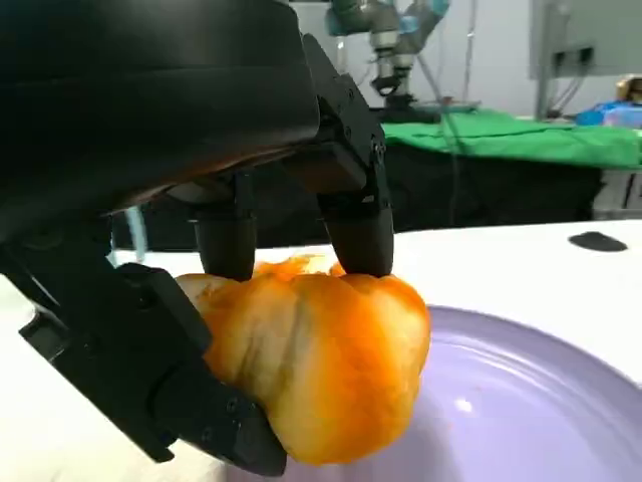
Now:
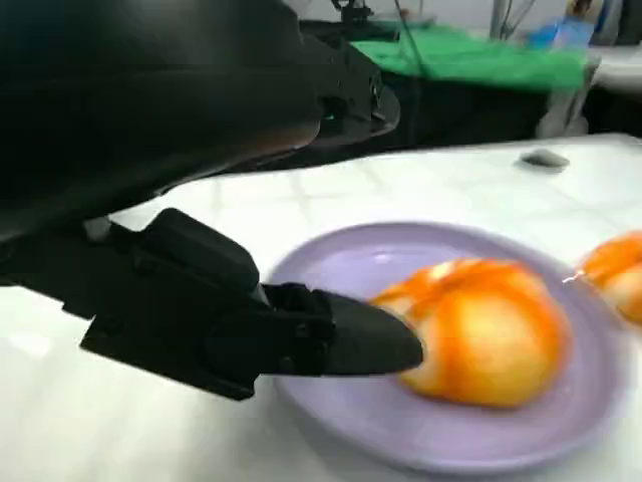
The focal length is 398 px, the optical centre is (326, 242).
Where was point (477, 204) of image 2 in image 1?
[520, 287]
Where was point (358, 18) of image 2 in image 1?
[400, 104]
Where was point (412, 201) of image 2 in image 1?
[445, 281]
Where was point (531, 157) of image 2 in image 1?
[583, 238]
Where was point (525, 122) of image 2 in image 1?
[577, 202]
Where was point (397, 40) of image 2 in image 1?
[438, 122]
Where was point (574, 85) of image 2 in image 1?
[629, 162]
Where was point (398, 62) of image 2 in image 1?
[437, 141]
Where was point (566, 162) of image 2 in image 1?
[623, 245]
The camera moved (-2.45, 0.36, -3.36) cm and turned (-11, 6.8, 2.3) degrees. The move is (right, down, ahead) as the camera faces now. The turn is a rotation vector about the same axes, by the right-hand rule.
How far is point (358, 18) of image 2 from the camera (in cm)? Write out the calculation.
Same point in image 1: (400, 104)
Lens distortion: small
Corrected for the turn = (400, 104) rotated by (11, -6.8, -2.3) degrees = (349, 12)
Parallax in x = 349 − 358 = -9 px, too small to triangulate
Depth by eye ≈ 110.0 cm
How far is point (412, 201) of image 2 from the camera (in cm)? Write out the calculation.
Same point in image 1: (445, 281)
Lens distortion: small
Corrected for the turn = (445, 281) rotated by (11, -6.8, -2.3) degrees = (395, 201)
Parallax in x = 395 − 412 = -17 px
Pixels from centre = 395 − 326 = 69 px
Depth = (focal length × move right − pixels from centre × move ahead) ÷ parallax = (398 × (-2.45) − 69 × (-3.36)) ÷ (-17) = (-975.1 − (-231.84)) ÷ (-17) = -743.26 ÷ (-17) = 43.7 cm
